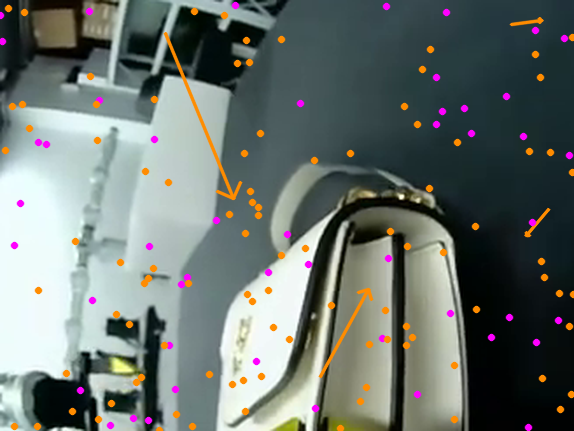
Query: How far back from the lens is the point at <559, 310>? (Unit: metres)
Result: 0.100 m.
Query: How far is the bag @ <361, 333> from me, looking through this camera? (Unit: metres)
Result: 0.124 m.
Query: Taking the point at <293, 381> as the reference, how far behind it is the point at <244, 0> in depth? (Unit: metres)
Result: 2.593 m.
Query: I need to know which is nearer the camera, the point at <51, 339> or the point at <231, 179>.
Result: The point at <231, 179>.
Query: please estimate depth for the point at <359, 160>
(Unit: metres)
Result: 0.248 m.
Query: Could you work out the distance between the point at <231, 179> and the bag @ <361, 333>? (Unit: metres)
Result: 0.469 m.
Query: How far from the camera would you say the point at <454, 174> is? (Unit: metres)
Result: 0.165 m.
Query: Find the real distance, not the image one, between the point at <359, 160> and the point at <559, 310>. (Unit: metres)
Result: 0.168 m.
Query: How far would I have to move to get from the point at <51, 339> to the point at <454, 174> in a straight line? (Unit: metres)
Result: 3.130 m.
